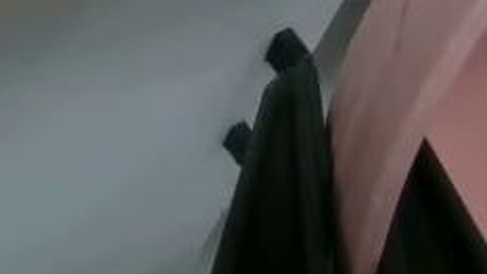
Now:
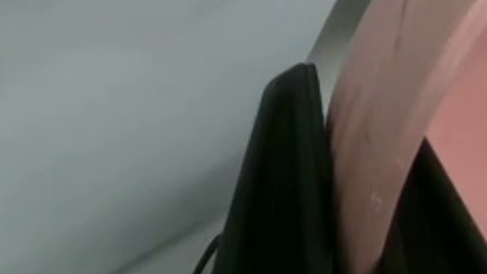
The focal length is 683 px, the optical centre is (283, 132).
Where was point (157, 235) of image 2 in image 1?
out of view
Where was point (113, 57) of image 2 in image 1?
out of view
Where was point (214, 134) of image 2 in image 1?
out of view
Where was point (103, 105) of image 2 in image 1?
out of view
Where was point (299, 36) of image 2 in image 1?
[184, 259]
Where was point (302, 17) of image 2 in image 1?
[184, 251]
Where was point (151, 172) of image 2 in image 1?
out of view
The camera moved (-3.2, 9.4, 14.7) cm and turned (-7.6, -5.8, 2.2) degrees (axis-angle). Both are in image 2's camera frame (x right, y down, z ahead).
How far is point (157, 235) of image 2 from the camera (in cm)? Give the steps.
Same point in image 1: out of view, so can't triangulate
Depth ~ 61.0 cm
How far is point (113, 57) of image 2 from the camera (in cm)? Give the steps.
Same point in image 1: out of view, so can't triangulate
Depth ~ 31.6 cm
